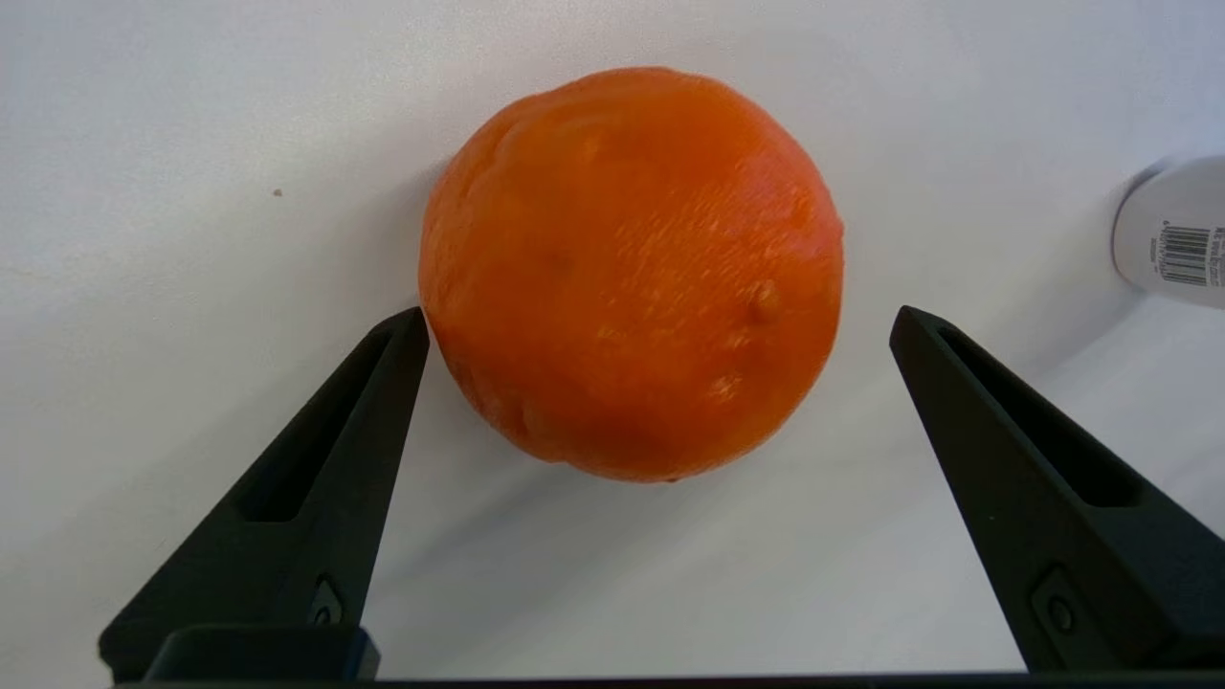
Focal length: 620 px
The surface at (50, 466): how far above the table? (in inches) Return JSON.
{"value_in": 0.0}

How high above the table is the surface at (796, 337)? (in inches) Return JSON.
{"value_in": 2.9}

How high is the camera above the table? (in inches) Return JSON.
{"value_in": 5.9}

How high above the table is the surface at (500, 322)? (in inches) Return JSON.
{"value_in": 2.6}

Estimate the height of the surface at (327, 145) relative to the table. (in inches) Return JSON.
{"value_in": 0.0}

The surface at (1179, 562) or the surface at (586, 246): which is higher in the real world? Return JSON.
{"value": "surface at (1179, 562)"}

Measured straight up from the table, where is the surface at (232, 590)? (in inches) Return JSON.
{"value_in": 3.4}

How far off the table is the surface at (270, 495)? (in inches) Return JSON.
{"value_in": 2.7}

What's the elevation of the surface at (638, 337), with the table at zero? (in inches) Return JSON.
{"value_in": 2.9}

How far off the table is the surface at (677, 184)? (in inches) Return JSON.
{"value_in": 2.9}

